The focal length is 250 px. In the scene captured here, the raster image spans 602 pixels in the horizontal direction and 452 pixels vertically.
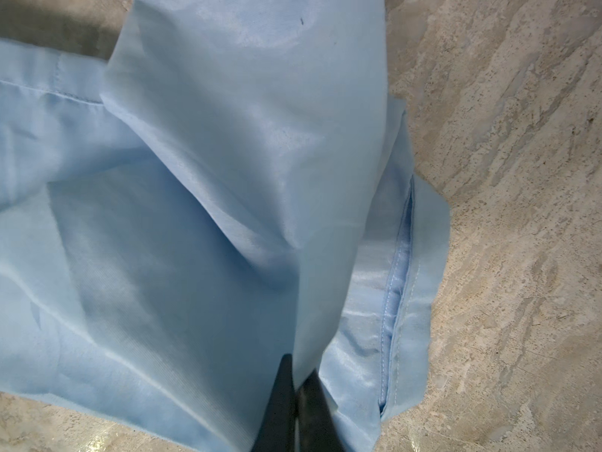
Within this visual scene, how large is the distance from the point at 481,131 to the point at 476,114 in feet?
0.036

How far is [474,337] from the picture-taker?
0.633 ft

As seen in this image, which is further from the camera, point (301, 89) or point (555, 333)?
point (555, 333)

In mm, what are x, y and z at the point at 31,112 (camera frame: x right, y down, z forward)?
(-178, -70, 162)

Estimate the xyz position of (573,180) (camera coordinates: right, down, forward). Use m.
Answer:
(0.186, -0.029, 0.176)

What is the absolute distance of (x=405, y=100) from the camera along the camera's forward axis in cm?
17.3

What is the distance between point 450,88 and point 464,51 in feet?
0.075

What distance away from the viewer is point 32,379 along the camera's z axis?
201mm

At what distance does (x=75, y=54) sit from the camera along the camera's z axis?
0.176 m

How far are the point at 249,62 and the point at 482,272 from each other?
20.9cm

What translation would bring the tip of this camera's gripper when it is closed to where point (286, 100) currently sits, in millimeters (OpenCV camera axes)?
(-6, -125, 66)

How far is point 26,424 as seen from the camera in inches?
8.83

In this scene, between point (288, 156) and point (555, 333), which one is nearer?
point (288, 156)

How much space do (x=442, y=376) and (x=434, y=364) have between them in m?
0.011

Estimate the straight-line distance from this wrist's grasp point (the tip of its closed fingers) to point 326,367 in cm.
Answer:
11.0

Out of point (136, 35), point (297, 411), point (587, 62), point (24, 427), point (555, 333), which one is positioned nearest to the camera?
point (297, 411)

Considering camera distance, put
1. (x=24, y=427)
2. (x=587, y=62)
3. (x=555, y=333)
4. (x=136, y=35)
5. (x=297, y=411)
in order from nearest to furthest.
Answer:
1. (x=297, y=411)
2. (x=136, y=35)
3. (x=587, y=62)
4. (x=555, y=333)
5. (x=24, y=427)

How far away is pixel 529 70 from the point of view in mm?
169

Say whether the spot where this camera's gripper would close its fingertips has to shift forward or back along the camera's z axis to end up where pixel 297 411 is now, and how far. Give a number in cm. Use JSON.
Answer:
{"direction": "back", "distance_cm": 2.2}

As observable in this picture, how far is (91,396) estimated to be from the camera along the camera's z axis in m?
0.202

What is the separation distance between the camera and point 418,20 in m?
0.168

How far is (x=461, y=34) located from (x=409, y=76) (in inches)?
1.56

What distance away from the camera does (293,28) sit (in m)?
0.153

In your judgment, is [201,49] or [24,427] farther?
[24,427]

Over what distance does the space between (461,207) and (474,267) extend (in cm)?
4.2

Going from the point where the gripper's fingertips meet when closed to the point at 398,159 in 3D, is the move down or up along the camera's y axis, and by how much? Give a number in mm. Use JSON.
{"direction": "up", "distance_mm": 91}

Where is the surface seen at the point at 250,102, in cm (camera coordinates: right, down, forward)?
(-3.2, -7.4, 15.9)
